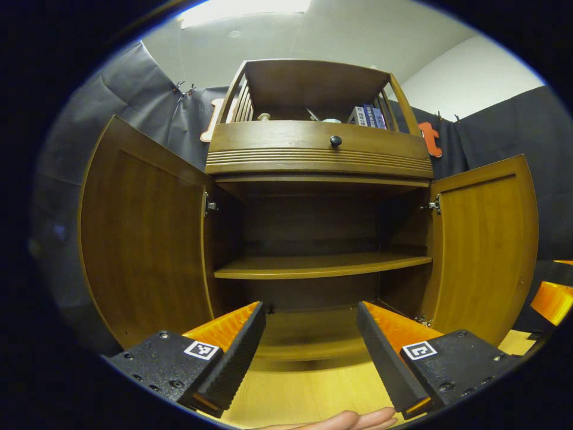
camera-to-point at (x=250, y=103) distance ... 27.9 in
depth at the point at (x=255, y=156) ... 14.7 in
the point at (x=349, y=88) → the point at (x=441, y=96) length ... 47.1 in
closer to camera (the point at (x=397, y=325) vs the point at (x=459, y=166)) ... the point at (x=397, y=325)
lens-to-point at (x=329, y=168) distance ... 14.6 in
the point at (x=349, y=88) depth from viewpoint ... 24.1 in
